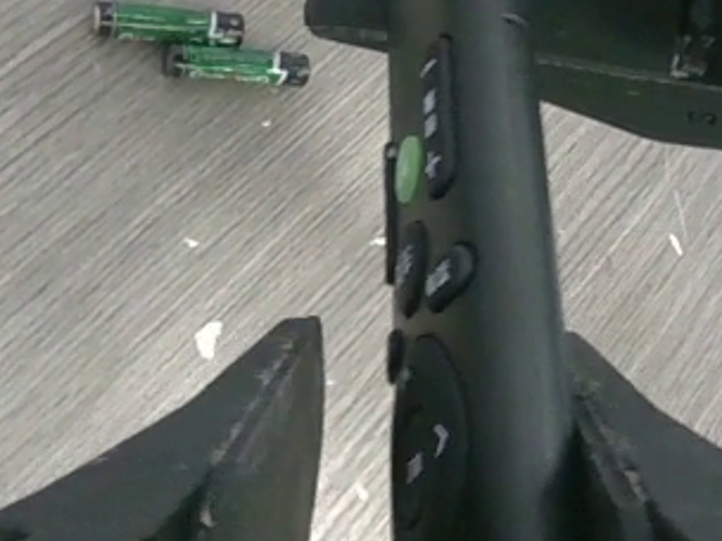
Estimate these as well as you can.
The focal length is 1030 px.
In camera coordinates, the spot at 708,10 has a depth of 0.171 m.
In camera coordinates, the spot at 613,314 has a depth of 0.357 m.
In camera coordinates, the spot at 86,475 has a depth of 0.095 m.
In camera coordinates, the spot at 86,499 has a depth of 0.087 m.
In camera coordinates, the spot at 267,231 has a depth of 0.305 m.
In camera coordinates, the spot at 269,29 has a depth of 0.318 m.
